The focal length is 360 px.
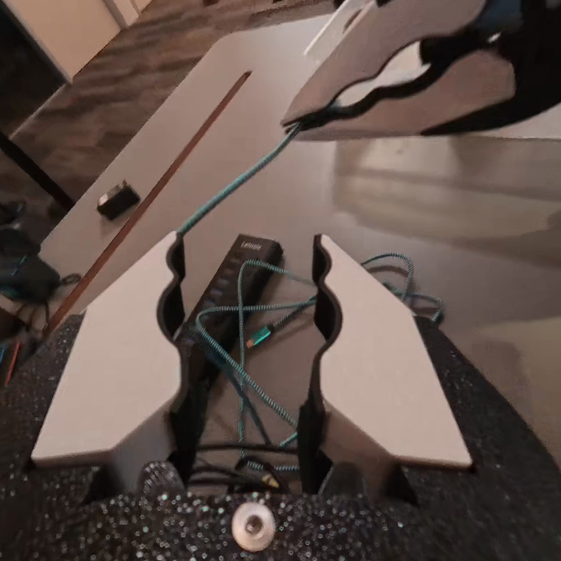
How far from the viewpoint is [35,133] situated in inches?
118.60

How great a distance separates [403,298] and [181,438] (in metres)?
0.265

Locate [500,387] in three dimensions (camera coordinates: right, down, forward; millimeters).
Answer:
(143, 70, 257)

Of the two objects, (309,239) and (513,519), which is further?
(309,239)

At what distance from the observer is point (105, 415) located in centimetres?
6.6

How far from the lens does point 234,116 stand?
0.570 m

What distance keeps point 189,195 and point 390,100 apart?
1.209 ft

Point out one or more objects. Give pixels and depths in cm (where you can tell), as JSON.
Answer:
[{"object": "small black box", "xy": [119, 199], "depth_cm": 51.4}, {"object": "teal braided USB cable", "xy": [238, 183]}, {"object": "loose teal plug", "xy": [259, 338], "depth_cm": 32.9}, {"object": "long black USB hub", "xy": [258, 286], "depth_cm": 35.0}]

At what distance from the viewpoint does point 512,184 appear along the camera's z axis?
34.0cm

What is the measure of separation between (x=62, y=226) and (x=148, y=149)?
194 millimetres

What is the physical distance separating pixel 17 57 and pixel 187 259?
4.071m

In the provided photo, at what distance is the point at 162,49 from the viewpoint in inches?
119.41

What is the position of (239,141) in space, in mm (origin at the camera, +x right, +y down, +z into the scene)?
(-64, -205, 526)

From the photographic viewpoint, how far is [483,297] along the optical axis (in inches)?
11.54

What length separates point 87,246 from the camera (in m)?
0.508

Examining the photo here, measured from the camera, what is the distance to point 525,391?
0.252 m
